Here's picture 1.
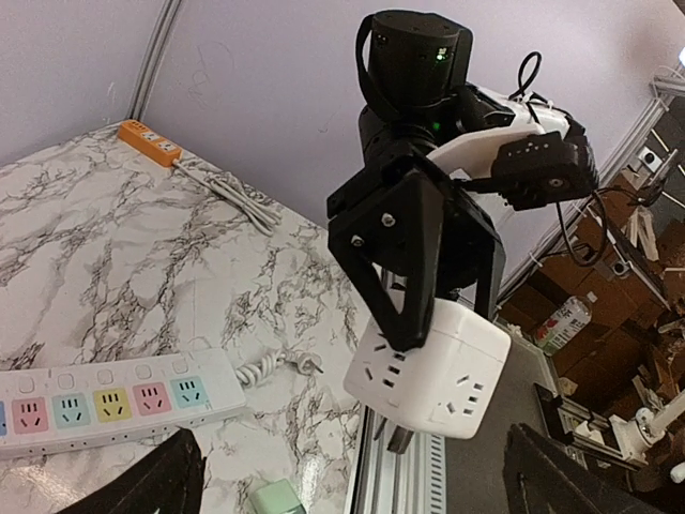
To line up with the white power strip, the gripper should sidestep left.
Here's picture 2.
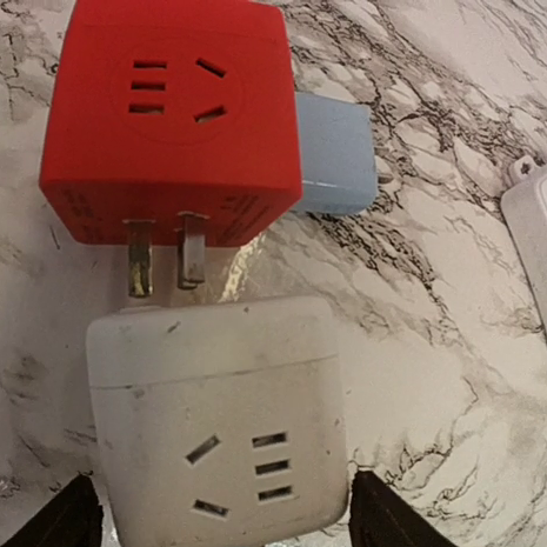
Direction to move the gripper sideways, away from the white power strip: left.
